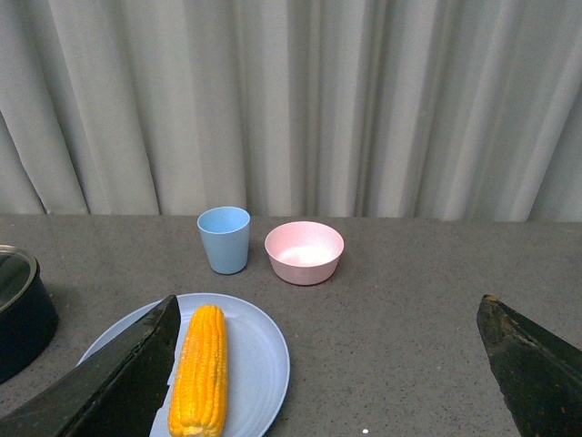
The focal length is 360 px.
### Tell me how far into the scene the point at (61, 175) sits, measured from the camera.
The depth is 666 mm.

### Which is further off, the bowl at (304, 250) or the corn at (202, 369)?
It would be the bowl.

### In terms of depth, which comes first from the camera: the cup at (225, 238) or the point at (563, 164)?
The cup at (225, 238) is nearer the lens.

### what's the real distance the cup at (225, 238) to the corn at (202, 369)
Close to 199 mm.

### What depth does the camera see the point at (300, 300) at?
503 mm, roughly.

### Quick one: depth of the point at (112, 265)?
The point at (112, 265) sits about 577 mm away.

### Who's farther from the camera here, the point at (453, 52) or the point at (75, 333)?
Farther: the point at (453, 52)

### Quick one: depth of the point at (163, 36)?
552 mm or so.

